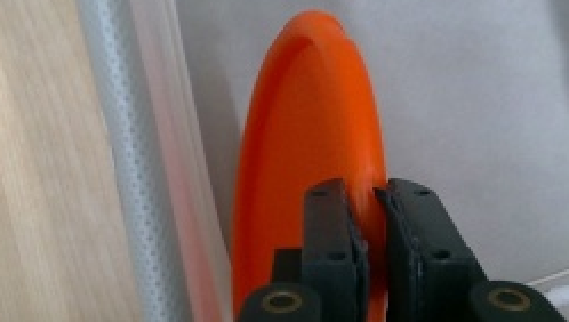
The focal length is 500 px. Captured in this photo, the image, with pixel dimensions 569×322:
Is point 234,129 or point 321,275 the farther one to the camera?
point 234,129

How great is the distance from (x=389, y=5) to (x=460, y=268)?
21.9 centimetres

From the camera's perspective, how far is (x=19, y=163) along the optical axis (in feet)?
0.84

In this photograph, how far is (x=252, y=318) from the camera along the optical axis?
6.8cm

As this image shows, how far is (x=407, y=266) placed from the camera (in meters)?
0.08

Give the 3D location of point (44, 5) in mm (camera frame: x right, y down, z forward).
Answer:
(-117, -76, 257)

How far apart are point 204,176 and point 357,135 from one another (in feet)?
0.47

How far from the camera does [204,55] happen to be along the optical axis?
10.38 inches

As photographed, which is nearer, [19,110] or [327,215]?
[327,215]

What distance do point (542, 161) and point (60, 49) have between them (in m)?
0.26

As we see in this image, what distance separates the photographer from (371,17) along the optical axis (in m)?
0.27

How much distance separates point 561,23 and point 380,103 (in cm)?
11.6

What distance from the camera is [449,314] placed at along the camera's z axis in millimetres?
78

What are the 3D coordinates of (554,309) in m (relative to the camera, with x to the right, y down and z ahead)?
(0.038, 0.021, 0.066)

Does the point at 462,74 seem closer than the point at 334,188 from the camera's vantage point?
No

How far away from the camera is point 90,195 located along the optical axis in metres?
0.26

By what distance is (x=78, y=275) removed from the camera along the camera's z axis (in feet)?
0.84

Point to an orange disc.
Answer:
(300, 161)
